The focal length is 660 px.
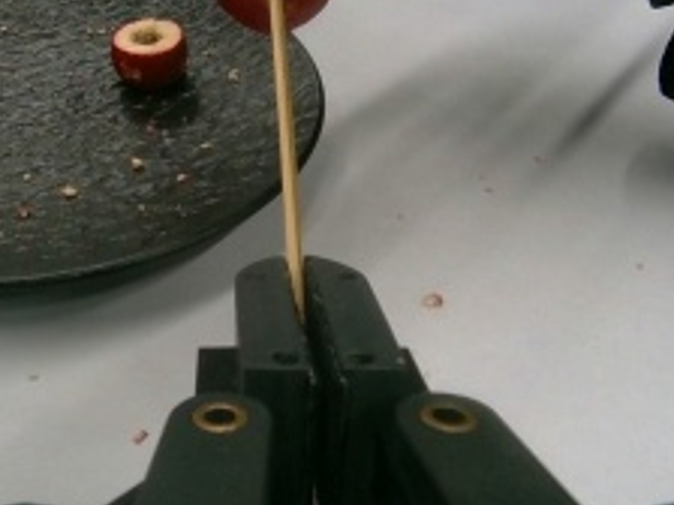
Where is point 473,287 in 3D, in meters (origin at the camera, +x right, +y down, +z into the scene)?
(0.042, 0.011, 0.214)

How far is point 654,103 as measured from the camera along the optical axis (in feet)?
1.04

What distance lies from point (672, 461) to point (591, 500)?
2.7cm

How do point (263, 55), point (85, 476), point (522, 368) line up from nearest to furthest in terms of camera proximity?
1. point (85, 476)
2. point (522, 368)
3. point (263, 55)

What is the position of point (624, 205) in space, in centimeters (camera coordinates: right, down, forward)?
(10.2, -1.6, 25.7)

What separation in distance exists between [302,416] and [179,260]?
133mm

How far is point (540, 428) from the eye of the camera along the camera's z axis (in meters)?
0.18

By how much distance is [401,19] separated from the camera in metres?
0.35

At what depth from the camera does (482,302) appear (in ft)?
0.69

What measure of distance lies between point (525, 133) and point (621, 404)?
131mm

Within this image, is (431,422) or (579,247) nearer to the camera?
(431,422)

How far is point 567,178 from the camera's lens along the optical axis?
0.27 m

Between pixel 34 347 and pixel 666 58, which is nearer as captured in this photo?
pixel 34 347

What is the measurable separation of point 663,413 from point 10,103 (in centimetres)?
23.6

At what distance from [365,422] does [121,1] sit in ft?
0.89

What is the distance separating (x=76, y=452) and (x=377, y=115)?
18.6cm

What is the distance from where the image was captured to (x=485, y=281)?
217mm

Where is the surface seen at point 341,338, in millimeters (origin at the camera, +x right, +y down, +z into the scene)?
(0, 11, 84)

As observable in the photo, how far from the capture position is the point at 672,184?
0.890 ft

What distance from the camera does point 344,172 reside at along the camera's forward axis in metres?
0.25

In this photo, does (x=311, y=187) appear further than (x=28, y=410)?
Yes

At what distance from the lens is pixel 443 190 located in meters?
0.25

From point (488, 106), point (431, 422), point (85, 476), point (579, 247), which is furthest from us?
point (488, 106)
